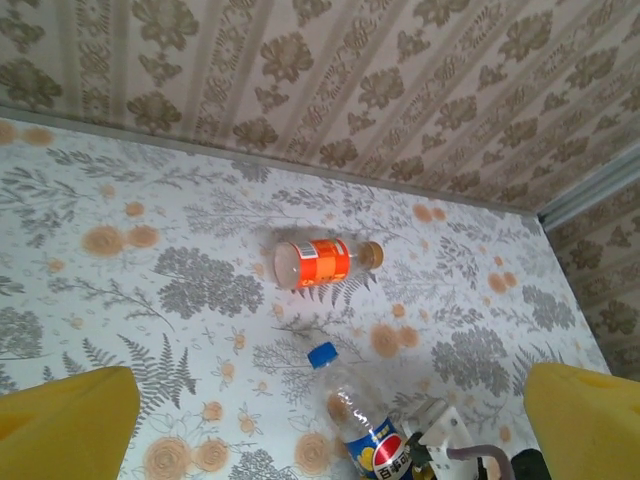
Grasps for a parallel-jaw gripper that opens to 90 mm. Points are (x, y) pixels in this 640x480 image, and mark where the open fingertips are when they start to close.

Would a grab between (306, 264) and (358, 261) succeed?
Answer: No

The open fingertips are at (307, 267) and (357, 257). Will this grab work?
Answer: No

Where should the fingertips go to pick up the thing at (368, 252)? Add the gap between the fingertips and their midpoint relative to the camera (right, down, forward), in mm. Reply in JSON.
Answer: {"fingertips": [[319, 237], [348, 288]], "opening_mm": 80, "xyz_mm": [13, 29, 516]}

